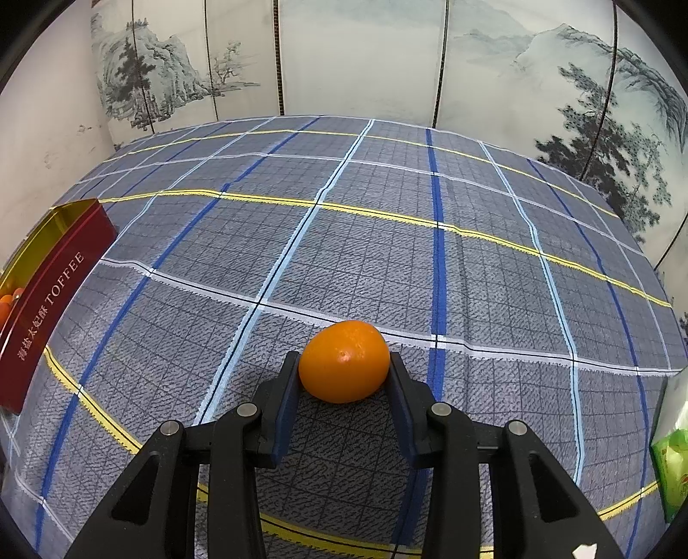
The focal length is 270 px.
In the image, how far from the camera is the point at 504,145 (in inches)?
22.63

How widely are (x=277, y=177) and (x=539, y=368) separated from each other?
28.1 cm

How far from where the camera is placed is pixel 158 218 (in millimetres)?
216

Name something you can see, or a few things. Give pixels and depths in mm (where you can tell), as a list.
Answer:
- green packet (671,469)
- folding screen (366,56)
- small orange (344,361): 96 mm

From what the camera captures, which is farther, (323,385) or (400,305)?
(400,305)

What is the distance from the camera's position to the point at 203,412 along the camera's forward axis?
107 millimetres

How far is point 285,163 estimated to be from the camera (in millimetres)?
277

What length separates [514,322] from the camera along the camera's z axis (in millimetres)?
141

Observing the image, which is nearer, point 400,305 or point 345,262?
point 400,305

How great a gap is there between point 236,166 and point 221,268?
184mm

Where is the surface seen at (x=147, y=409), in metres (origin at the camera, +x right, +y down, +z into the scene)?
(-0.105, 0.063, 0.103)

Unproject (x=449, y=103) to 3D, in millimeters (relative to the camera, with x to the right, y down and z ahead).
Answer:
(310, -544, 574)

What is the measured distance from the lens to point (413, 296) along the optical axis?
15.4 cm

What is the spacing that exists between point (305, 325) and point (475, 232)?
0.159 meters

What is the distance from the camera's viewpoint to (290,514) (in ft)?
0.263

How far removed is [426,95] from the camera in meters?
0.580

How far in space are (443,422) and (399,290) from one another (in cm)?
9.8

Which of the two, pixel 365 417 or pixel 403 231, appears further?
pixel 403 231
